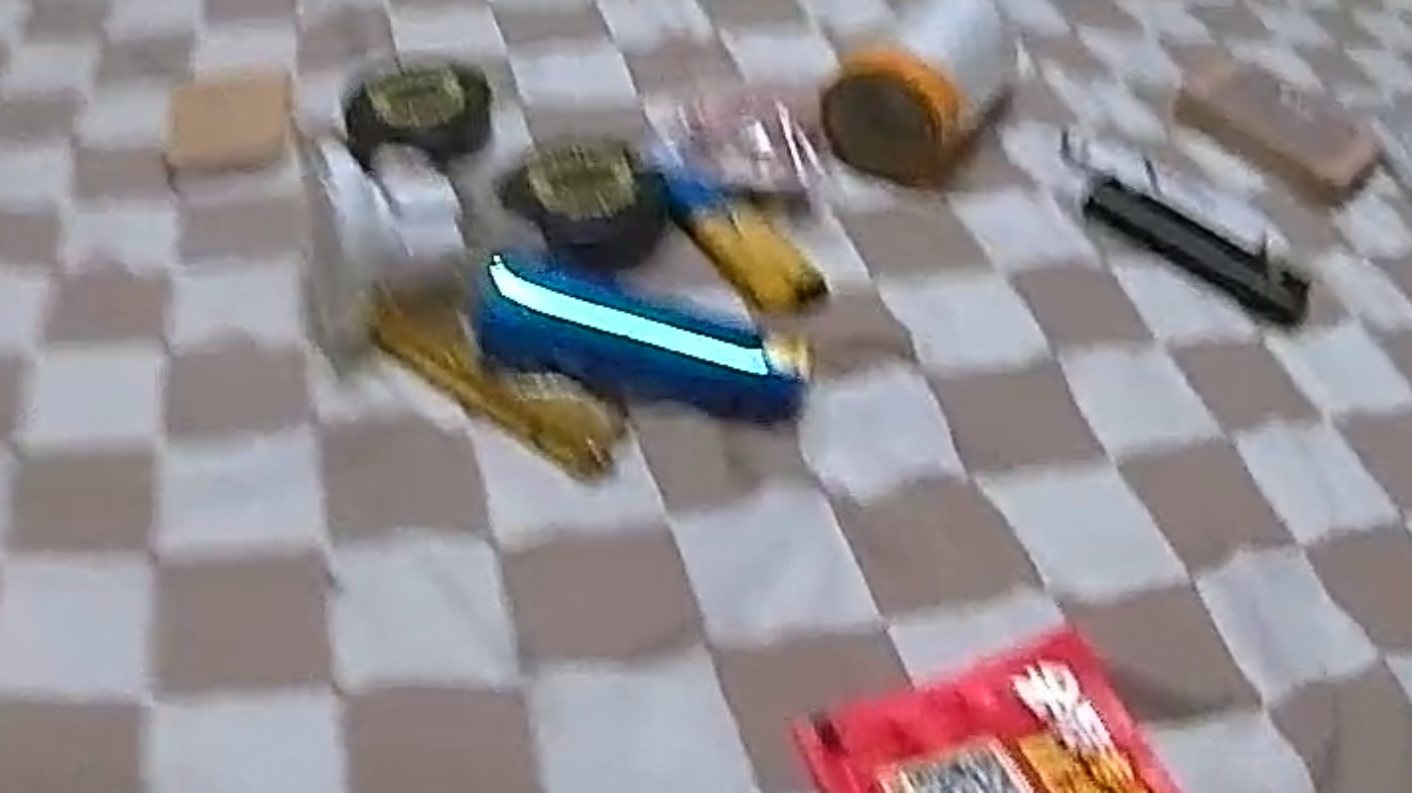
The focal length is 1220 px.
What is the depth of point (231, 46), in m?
0.410
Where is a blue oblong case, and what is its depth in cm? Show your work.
Pixel: (643, 341)
Edges: (473, 300), (807, 384)
Size in the image = sqrt((807 - 473)^2 + (384 - 300)^2) = 344 px
Real size ≈ 8.5 cm
Depth = focal length * real size / size in the image = 1220 * 8.5 / 344 = 30.1 cm
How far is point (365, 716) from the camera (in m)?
0.234
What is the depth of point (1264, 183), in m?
0.411
